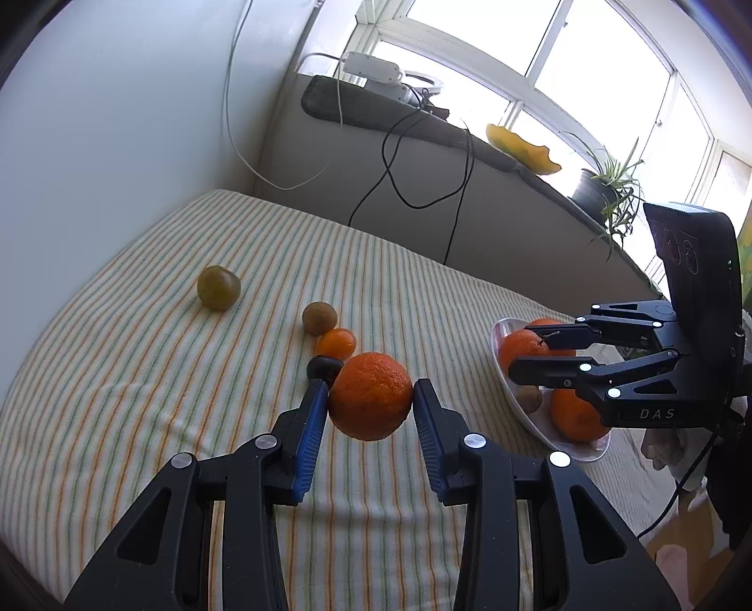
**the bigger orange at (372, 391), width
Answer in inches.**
The width of the bigger orange at (372, 391) is 1.2 in.

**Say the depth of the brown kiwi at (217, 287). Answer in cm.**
Relative to the camera, the brown kiwi at (217, 287) sits at a depth of 18.4 cm.

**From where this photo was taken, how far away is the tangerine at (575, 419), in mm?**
The tangerine at (575, 419) sits 186 mm from the camera.

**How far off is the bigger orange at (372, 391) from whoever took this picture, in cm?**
From the viewpoint of this photo, the bigger orange at (372, 391) is 10.4 cm away.

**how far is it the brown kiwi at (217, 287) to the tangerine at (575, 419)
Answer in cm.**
The straight-line distance between the brown kiwi at (217, 287) and the tangerine at (575, 419) is 30.1 cm.

